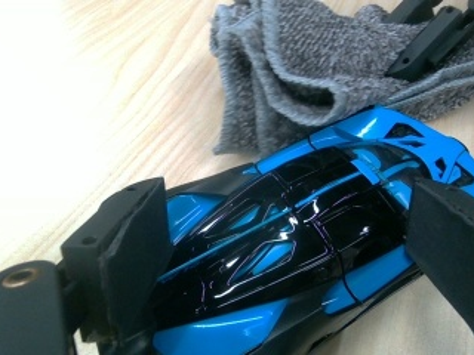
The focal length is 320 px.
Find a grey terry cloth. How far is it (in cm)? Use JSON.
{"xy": [305, 56], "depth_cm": 12.8}
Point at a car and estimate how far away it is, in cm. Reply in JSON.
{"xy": [289, 258], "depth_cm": 9.3}
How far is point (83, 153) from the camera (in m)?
0.157
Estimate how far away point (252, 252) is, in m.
0.093
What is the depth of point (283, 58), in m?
0.126
